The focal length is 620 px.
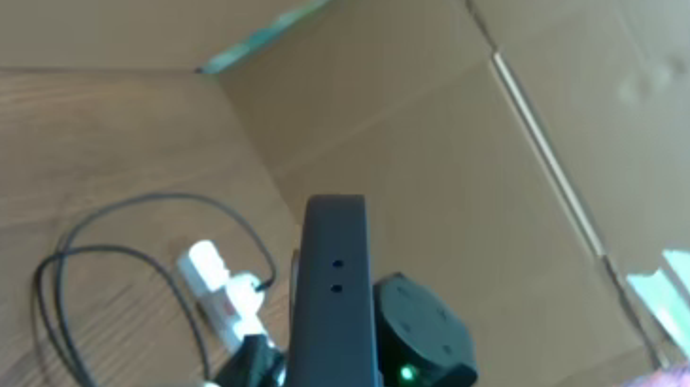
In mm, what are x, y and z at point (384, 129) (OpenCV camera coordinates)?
(67, -110, 1056)

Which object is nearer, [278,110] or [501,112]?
[501,112]

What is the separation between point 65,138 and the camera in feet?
2.185

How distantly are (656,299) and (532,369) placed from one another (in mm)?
237

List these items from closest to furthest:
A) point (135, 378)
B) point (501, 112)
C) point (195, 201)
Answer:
point (135, 378), point (195, 201), point (501, 112)

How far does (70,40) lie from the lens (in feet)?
2.165

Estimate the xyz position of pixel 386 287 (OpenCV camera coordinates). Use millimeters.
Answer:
(22, 50, 324)

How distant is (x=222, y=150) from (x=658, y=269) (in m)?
0.729

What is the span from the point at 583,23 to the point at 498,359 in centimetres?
57.8

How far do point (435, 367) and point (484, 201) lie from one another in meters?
0.758

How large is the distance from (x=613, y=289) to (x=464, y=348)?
0.782 m

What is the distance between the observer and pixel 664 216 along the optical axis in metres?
0.973

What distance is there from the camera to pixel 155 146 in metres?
0.823

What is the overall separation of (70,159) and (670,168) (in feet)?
2.816

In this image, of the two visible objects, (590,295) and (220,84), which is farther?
(220,84)

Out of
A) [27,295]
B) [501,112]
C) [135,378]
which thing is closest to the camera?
[27,295]

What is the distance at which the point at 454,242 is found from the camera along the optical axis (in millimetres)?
1059

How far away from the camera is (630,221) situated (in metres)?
0.986

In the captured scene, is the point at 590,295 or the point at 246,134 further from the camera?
the point at 246,134

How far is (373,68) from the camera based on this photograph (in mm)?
1044

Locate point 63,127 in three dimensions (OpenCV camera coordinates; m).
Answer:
(-0.309, -0.073, 0.672)

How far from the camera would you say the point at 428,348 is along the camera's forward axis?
30.8 cm

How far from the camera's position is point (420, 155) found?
1.049m
